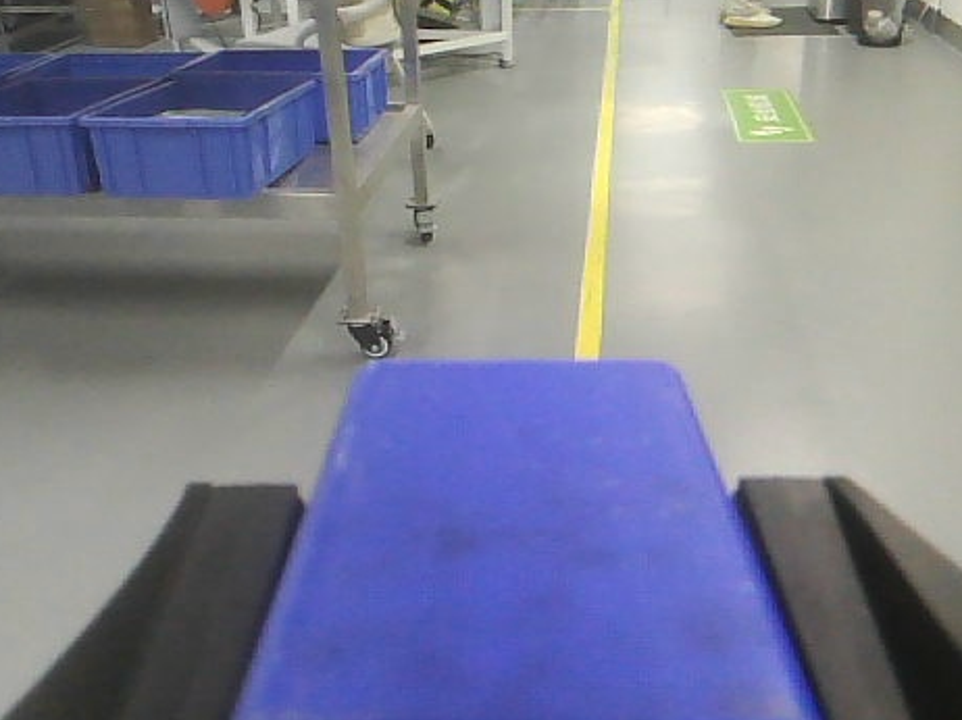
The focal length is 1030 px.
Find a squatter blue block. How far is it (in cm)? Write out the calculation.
Location: (525, 614)
Endpoints: (282, 582), (767, 582)
Apparent size = 767 − 282 = 485 px
True size ≈ 4.1 cm
Depth = focal length × true size ÷ apparent size = 1030 × 4.1 ÷ 485 = 8.7 cm
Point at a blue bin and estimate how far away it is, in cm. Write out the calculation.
Location: (196, 136)
Endpoints: (92, 137), (313, 137)
Apparent size = 313 − 92 = 221 px
True size ≈ 45.3 cm
Depth = focal length × true size ÷ apparent size = 1030 × 45.3 ÷ 221 = 211.1 cm
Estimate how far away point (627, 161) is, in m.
3.267
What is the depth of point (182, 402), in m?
2.045
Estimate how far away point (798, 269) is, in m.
2.470
